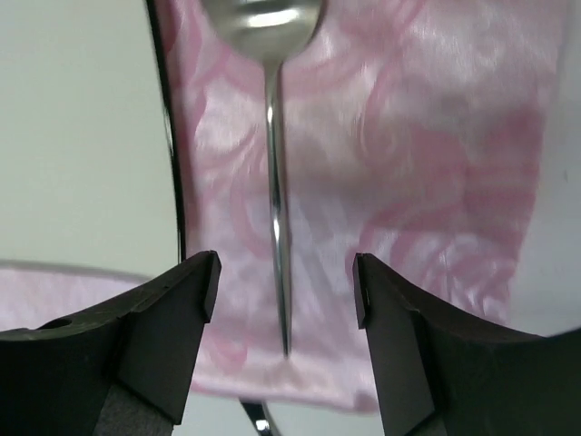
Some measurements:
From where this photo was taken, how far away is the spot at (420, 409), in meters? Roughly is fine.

About 0.07 m.

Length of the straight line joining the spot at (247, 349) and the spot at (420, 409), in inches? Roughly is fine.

About 6 in.

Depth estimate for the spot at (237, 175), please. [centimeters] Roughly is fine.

About 17 cm.

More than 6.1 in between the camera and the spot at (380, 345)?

No.

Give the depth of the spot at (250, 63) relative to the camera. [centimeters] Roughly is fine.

About 15 cm.

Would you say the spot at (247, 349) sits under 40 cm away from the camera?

Yes.

